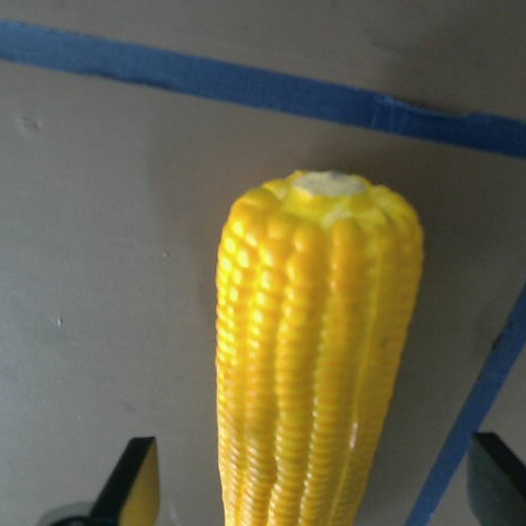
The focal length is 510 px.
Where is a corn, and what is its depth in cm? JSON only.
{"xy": [321, 251], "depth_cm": 10.9}
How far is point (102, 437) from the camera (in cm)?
19.7
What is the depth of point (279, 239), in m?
0.11
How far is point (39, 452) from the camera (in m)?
0.20
